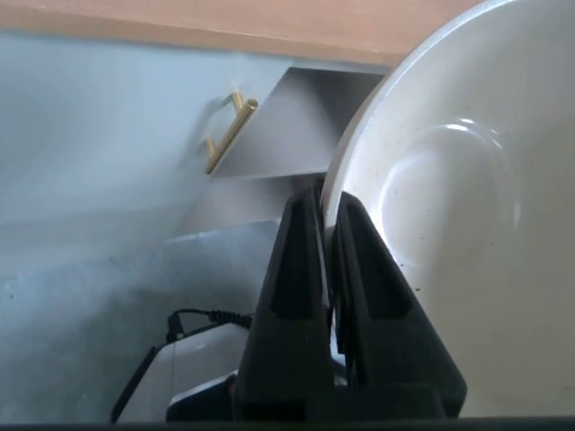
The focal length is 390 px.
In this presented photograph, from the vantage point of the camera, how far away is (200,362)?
66.7 cm

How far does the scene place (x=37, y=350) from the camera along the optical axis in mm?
765

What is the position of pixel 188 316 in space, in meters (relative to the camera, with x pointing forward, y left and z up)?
(0.798, 0.202, -0.207)

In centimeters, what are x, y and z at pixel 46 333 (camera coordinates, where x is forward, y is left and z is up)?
(77.7, 48.1, -23.5)

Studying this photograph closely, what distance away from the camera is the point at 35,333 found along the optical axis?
2.520 ft

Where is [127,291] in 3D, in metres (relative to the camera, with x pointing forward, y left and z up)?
(0.877, 0.358, -0.170)

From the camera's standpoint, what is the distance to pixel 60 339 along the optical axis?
0.788 m

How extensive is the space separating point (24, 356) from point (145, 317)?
0.762 feet

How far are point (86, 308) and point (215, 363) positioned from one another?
34.0 cm

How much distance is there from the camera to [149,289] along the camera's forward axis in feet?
2.964

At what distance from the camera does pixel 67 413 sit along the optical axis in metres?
0.766

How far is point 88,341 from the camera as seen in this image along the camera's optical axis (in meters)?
0.812

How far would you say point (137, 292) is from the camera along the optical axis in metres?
0.888

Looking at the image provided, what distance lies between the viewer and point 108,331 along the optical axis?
2.745ft
